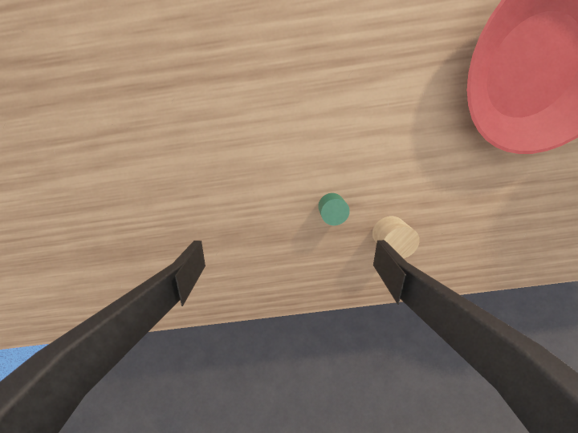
Does the cylinder @ (396,235) appear deeper in the image than the spot at pixel (234,360)? (Y/N)
N
Estimate the extra distance from the camera to the spot at pixel (57,268) compared with the spot at pixel (262,6). Give it in inches. Just the number.
3.7
Find the depth of the plate @ (527,76). Give it in inches. Just the number.
8.7
How far away from the viewer does the spot at pixel (275,326) sit (inches)? Just the number.
24.1
